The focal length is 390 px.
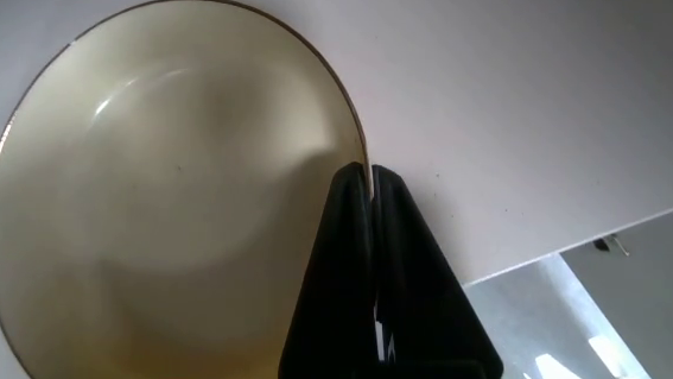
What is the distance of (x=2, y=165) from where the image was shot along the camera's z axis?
0.490 ft

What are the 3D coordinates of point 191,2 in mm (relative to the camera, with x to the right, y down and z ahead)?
(-53, -68, 141)

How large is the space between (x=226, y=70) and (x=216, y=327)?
0.335 feet

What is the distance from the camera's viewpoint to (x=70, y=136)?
0.162m

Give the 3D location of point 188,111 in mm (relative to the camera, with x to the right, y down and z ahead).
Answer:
(-62, -33, 162)

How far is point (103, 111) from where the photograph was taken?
165mm

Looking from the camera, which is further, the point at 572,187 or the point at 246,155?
the point at 246,155

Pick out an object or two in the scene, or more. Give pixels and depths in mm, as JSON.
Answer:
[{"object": "small bowl", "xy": [162, 201], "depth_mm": 165}]

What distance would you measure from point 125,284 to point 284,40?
0.116 meters

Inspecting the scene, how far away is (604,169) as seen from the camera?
0.118m

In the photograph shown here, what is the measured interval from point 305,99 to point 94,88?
0.091 metres

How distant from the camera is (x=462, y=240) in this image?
0.413 feet

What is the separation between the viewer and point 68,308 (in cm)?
14.9

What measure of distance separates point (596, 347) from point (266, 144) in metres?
0.497

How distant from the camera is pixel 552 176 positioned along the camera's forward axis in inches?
4.76

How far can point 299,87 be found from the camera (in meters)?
0.146
